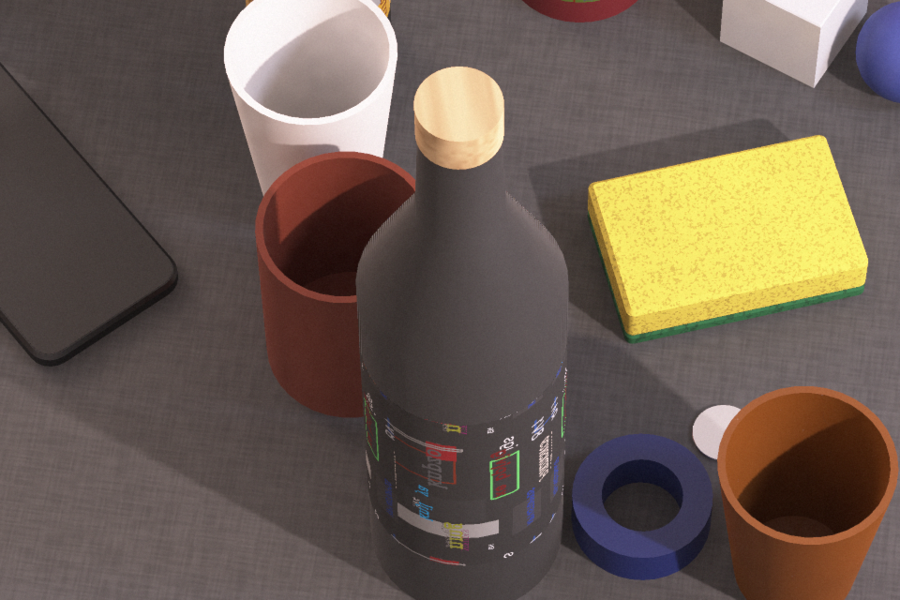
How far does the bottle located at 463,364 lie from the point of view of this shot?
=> Approximately 1.43 metres.
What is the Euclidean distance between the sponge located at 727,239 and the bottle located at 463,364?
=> Approximately 0.25 metres.
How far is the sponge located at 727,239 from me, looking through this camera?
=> Approximately 1.65 metres.
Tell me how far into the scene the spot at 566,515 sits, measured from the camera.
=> Approximately 1.61 metres.
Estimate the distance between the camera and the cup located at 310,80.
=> Approximately 1.67 metres.
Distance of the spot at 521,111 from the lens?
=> Approximately 1.71 metres.
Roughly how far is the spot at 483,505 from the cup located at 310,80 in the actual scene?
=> Approximately 0.24 metres.
